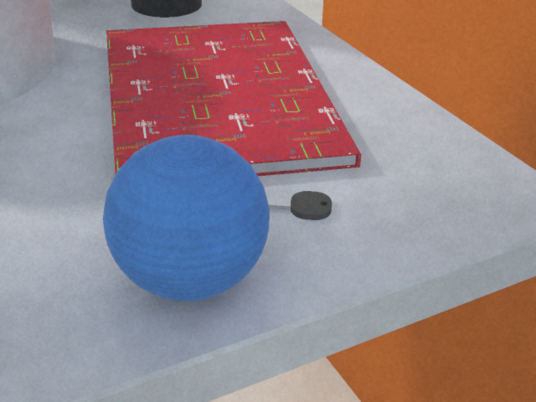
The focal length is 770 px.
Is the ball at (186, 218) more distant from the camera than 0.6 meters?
nope
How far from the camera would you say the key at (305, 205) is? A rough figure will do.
0.41 meters
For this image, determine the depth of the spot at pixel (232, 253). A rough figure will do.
0.31 meters
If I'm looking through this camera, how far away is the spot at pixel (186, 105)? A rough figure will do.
0.48 meters
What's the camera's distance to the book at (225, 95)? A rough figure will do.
0.50 meters
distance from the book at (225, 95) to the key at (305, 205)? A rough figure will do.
0.12 meters
